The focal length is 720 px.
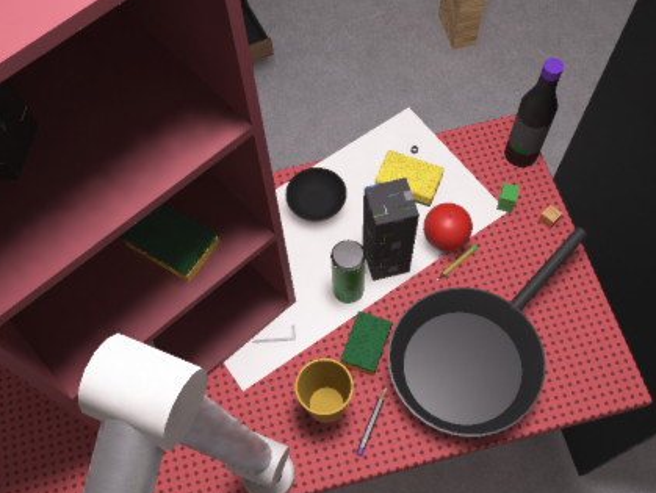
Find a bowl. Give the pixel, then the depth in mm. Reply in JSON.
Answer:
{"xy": [315, 194], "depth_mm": 1285}

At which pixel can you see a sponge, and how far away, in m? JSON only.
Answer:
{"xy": [417, 174], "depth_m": 1.267}

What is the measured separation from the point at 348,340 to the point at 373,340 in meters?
0.040

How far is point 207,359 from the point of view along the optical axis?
114.2 centimetres

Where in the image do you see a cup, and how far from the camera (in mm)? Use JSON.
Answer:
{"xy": [324, 388], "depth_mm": 1124}

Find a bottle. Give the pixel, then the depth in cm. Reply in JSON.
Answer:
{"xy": [534, 116], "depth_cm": 117.8}

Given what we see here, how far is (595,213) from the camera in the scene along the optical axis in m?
1.474

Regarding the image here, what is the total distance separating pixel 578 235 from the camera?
3.789ft

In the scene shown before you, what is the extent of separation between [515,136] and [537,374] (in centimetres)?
41.2

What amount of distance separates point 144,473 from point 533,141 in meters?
0.952

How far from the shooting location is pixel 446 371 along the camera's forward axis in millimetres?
1130

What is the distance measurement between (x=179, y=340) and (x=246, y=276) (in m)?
0.154

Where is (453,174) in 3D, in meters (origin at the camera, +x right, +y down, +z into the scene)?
(0.223, -0.127, 1.300)

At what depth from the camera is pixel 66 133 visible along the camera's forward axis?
0.758 m

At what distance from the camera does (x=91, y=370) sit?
1.537 ft

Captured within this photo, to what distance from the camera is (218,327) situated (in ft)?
3.824

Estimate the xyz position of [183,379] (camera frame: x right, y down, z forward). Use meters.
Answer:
(-0.094, 0.088, 0.467)

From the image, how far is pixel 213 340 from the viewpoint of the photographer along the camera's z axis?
45.51 inches
